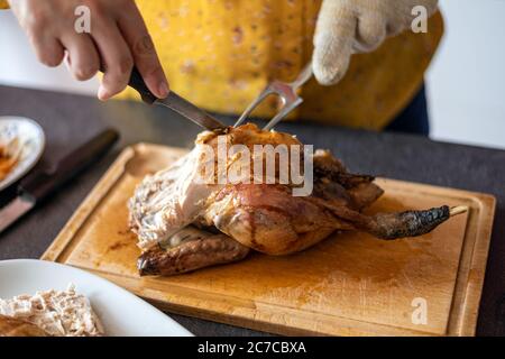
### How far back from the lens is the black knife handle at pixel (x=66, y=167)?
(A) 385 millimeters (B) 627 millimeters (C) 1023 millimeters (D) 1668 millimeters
C

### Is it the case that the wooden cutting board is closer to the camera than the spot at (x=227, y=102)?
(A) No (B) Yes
B

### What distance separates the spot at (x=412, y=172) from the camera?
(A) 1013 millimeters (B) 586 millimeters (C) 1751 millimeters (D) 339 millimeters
A

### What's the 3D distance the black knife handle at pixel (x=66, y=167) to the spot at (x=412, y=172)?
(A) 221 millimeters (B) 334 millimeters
B

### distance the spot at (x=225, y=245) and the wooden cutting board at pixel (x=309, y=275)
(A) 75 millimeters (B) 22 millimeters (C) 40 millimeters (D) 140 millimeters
A

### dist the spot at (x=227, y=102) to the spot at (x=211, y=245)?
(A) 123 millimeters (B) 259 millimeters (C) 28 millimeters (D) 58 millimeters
B

